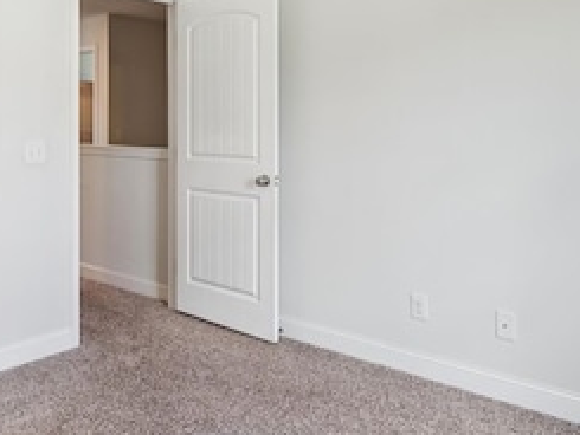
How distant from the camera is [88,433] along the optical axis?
250 cm

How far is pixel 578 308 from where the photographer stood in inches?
112

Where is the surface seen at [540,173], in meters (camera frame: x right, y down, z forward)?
(1.01, -0.21, 2.85)

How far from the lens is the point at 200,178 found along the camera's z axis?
3809 millimetres

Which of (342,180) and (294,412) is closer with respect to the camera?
(294,412)

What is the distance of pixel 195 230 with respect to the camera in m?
3.89

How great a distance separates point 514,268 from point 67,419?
1971 mm

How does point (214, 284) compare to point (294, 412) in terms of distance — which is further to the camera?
point (214, 284)

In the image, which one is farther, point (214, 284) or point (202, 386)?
point (214, 284)

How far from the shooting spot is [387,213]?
3277mm

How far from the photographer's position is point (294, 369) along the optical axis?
326 cm

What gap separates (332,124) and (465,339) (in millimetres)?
1189

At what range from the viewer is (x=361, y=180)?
334cm

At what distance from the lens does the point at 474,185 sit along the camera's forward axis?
9.88 feet

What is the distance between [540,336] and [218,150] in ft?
6.01

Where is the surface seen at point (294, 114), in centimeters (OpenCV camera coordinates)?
(1, -58, 353)

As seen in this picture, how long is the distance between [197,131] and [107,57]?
2.25 meters

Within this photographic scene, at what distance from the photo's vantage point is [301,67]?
11.4 ft

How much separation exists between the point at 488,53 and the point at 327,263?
134cm

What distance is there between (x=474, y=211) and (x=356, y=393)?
37.8 inches

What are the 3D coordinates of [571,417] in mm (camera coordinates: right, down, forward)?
(1080, 760, 2901)
